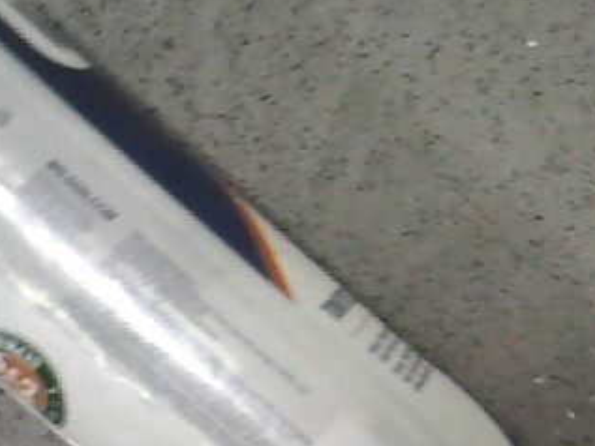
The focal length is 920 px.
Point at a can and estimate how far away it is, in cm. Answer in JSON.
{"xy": [98, 270], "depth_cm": 21.0}
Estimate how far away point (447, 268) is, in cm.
30.6
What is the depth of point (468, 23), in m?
0.328
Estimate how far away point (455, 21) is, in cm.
32.7
